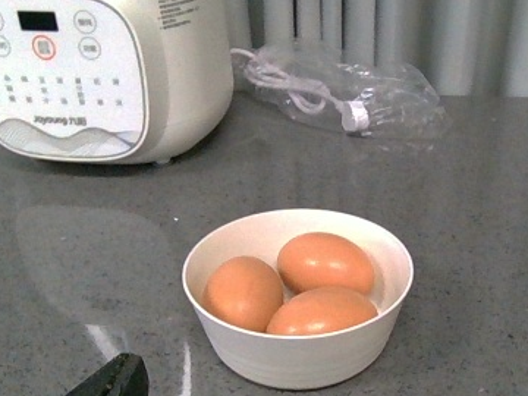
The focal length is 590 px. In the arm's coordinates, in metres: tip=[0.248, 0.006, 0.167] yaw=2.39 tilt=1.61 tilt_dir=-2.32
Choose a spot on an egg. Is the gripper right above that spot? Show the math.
Egg: at (244, 294)
Going straight down, the gripper lands: below the picture
Offset right in the picture ≈ -0.052 m
Offset up in the picture ≈ 0.171 m
Picture right, in the arm's axes = (cos(yaw), sin(yaw)) = (cos(2.39), sin(2.39)) = (-0.731, 0.683)
Picture up, in the arm's axes = (-sin(yaw), cos(yaw)) = (-0.683, -0.731)
Move = offset right × picture right + offset up × picture up = -0.052 × (-0.731, 0.683) + 0.171 × (-0.683, -0.731) = (-0.079, -0.161) m
New position = tip + move = (0.248, 0.006) + (-0.079, -0.161) = (0.169, -0.155) m
Length of the move = √((-0.079)² + (-0.161)²) = 0.179 m
Lined up (within 0.02 m)? 0.179 ≥ 0.02, so no
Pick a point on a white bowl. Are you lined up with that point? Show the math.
White bowl: at (319, 360)
Going straight down, the gripper lands: below the picture
Offset right in the picture ≈ -0.014 m
Offset up in the picture ≈ 0.136 m
Picture right, in the arm's axes = (cos(yaw), sin(yaw)) = (cos(2.39), sin(2.39)) = (-0.731, 0.683)
Picture up, in the arm's axes = (-sin(yaw), cos(yaw)) = (-0.683, -0.731)
Move = offset right × picture right + offset up × picture up = -0.014 × (-0.731, 0.683) + 0.136 × (-0.683, -0.731) = (-0.083, -0.109) m
New position = tip + move = (0.248, 0.006) + (-0.083, -0.109) = (0.165, -0.103) m
Length of the move = √((-0.083)² + (-0.109)²) = 0.137 m
Lined up (within 0.02 m)? 0.137 ≥ 0.02, so no
